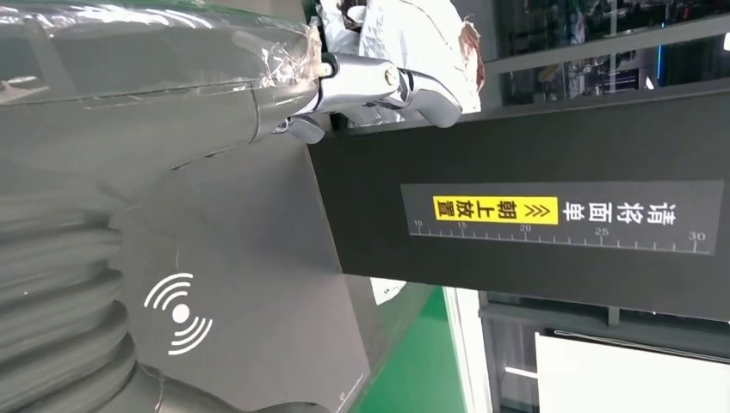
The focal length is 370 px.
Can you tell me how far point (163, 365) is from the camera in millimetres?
244

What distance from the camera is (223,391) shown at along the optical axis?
282mm
